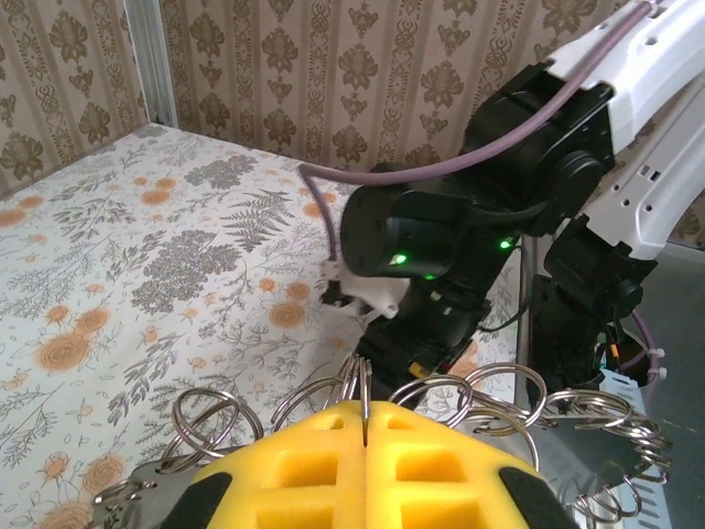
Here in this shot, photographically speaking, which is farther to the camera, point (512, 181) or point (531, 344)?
point (531, 344)

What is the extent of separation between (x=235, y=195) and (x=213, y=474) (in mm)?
634

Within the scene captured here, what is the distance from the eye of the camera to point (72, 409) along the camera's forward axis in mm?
372

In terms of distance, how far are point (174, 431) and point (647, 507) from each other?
40.9 cm

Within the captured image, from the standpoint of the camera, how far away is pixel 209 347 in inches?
17.27

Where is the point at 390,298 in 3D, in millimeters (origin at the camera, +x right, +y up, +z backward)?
(26, -25, -327)

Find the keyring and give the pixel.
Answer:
(364, 386)

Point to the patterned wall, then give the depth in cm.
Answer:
[331,66], 71.7 cm

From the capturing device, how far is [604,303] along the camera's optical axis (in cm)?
40.7

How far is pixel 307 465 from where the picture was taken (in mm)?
72

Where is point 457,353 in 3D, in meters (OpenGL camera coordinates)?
(0.079, -0.069, -0.335)

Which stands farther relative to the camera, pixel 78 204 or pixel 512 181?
pixel 78 204

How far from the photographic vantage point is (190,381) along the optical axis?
0.406 m

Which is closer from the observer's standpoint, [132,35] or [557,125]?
[557,125]

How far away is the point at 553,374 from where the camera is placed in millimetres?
449

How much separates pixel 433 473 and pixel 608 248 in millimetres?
394

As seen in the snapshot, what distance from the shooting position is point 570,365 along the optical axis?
17.96 inches

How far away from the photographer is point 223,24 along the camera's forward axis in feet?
2.416

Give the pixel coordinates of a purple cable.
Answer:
(529, 121)

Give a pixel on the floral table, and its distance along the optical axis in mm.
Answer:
(132, 265), 519 mm

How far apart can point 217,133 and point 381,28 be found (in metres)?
0.402
